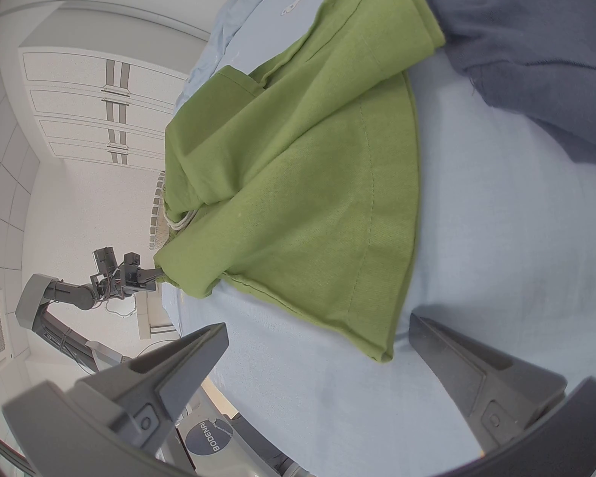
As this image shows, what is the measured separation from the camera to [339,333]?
0.094 meters

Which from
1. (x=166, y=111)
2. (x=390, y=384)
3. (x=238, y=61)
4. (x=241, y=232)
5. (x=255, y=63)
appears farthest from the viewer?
(x=166, y=111)

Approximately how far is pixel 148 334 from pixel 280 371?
11.851 feet

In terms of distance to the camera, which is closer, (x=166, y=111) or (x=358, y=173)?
(x=358, y=173)

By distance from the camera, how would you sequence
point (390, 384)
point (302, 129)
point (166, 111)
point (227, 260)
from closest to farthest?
point (390, 384)
point (302, 129)
point (227, 260)
point (166, 111)

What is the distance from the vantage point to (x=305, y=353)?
120 millimetres

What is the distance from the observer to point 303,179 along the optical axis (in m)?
0.097

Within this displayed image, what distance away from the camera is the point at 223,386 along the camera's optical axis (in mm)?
241

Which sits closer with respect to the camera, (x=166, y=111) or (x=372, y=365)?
(x=372, y=365)

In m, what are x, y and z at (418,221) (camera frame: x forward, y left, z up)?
(0.073, -0.051, 0.007)

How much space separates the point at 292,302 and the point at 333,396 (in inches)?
2.54

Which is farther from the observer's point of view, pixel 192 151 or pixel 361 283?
pixel 192 151

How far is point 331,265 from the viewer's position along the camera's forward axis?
10.4 cm

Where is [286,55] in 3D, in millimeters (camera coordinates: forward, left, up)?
(140, 14, 171)

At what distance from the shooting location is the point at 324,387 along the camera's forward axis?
105 millimetres

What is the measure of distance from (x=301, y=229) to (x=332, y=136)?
2.08 inches

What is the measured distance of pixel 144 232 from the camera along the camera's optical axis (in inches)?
97.29

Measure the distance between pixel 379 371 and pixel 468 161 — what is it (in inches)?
4.01

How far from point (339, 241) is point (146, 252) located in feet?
11.202

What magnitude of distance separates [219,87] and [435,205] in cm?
20.6

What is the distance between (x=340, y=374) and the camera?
9.7 cm

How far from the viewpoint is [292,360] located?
129mm

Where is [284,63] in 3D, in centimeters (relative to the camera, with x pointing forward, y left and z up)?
(14.3, 1.5, 16.2)
